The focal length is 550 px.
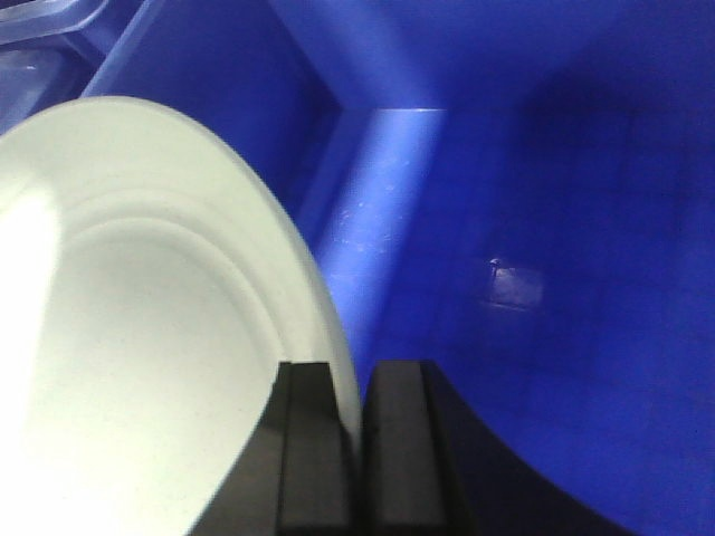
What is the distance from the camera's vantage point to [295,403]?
98 millimetres

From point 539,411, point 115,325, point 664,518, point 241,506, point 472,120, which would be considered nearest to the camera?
point 241,506

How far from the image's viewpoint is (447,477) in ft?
0.263

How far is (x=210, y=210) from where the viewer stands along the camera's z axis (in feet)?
0.482

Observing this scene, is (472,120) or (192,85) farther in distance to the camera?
(472,120)

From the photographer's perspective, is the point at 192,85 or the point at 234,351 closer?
the point at 234,351

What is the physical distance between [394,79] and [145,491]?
0.348 m

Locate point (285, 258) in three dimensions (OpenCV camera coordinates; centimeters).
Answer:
(-1.6, 0.2, 12.5)

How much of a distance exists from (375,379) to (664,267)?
28.9cm

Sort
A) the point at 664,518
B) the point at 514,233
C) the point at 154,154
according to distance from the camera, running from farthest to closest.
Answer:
the point at 514,233
the point at 664,518
the point at 154,154

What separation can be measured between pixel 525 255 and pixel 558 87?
0.396 ft

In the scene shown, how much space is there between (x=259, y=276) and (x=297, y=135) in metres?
0.331

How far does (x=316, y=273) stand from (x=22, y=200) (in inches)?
4.48

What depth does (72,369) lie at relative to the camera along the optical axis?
179 mm

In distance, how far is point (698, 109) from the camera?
14.31 inches

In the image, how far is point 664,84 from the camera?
0.354 metres

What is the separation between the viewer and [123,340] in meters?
0.172

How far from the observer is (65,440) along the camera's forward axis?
0.582 ft

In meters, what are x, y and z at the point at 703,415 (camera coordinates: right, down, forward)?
(0.182, 0.088, 0.292)

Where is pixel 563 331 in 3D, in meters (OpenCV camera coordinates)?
(0.125, 0.050, 0.336)

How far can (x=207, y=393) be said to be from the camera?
0.158 m

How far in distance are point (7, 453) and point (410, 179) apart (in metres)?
0.316

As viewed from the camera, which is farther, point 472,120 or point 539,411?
point 472,120
